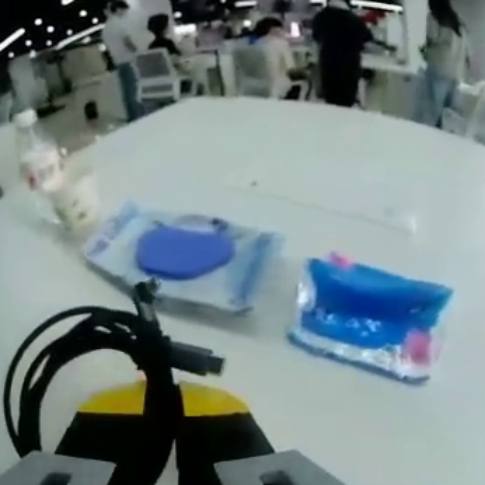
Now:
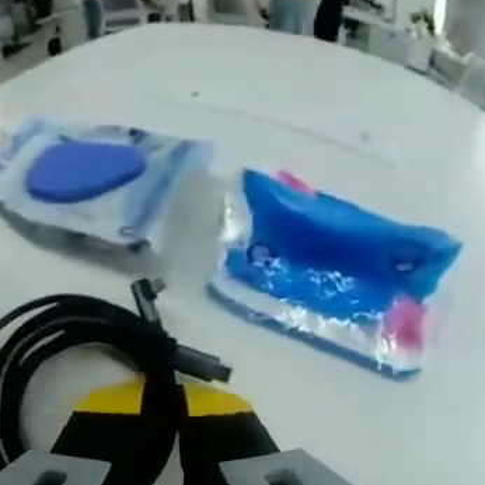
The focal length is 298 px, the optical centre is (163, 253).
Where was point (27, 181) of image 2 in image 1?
[137, 260]
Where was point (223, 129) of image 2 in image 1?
[282, 216]
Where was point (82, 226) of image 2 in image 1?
[199, 298]
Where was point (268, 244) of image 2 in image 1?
[325, 305]
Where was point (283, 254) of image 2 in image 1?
[335, 311]
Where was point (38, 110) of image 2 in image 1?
[118, 191]
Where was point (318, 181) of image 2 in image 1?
[355, 254]
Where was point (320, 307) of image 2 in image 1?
[361, 342]
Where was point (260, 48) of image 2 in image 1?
[296, 126]
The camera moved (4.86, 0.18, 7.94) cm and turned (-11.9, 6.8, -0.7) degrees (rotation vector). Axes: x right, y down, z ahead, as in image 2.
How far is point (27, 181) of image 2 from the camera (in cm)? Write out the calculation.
In image 1: (137, 260)
Lens distortion: too large to triangulate
Depth by eye ≈ 22.2 cm
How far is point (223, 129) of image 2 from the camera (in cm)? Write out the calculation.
In image 1: (282, 216)
Lens distortion: too large to triangulate
Depth by eye ≈ 25.5 cm
